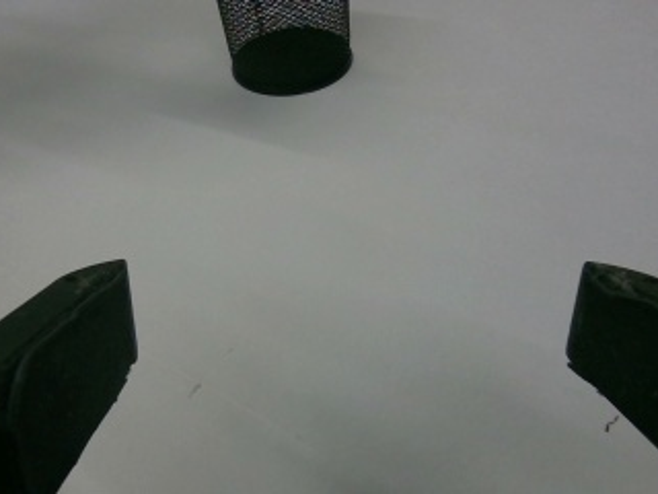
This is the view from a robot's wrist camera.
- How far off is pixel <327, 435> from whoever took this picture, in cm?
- 14.8 centimetres.
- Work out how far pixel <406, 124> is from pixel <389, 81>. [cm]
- 4.7 centimetres.
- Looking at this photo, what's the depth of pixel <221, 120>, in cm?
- 26.9 centimetres.
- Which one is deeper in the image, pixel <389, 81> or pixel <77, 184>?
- Pixel <389, 81>.
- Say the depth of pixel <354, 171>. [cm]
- 23.1 centimetres.
